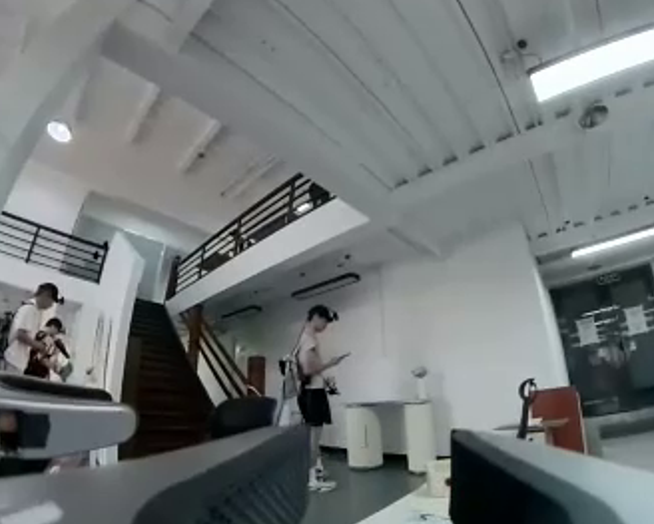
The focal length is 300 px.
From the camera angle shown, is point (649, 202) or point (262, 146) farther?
point (649, 202)

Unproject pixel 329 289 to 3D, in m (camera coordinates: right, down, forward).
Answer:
(0.038, 0.390, 4.201)

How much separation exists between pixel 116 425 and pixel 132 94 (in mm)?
7807

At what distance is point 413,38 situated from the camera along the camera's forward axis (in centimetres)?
142.3

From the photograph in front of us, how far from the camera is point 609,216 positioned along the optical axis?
269.7 cm

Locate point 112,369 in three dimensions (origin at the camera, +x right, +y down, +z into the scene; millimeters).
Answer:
(-1894, 893, 2302)

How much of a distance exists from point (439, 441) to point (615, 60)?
350.8 centimetres

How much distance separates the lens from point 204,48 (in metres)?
1.47

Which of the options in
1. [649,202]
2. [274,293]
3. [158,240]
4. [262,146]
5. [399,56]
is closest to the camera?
[399,56]

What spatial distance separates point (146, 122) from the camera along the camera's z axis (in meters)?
6.32

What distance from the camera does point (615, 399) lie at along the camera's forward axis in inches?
122.34

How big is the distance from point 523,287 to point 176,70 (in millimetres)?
3343

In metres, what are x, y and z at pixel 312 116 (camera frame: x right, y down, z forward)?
(-0.122, -1.004, 1.991)

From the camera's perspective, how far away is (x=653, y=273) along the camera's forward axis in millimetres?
3167

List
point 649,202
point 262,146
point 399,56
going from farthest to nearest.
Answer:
point 649,202, point 262,146, point 399,56

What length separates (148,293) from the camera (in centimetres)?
746.2

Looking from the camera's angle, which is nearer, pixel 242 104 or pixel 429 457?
pixel 242 104

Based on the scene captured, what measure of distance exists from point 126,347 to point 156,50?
7.609 ft

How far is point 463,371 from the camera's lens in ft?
9.31

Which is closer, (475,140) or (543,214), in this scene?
(475,140)

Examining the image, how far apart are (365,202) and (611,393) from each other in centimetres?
492.5

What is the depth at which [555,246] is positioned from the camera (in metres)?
3.15

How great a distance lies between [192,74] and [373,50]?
3.263 feet
